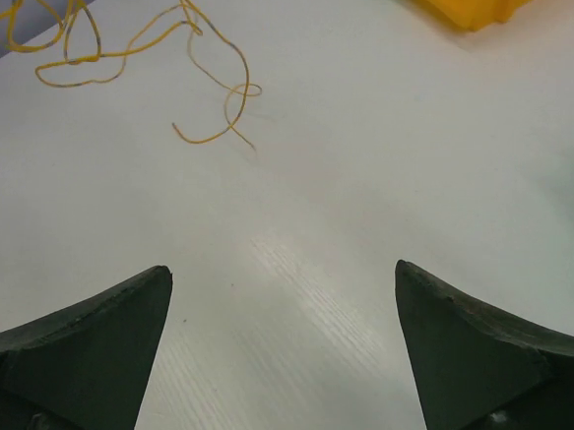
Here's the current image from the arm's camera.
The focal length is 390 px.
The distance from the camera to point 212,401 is 0.268m.
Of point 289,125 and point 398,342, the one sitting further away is point 289,125.
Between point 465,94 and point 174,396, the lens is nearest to point 174,396.
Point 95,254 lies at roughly 0.352m from the camera.
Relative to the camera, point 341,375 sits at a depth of 0.259m.
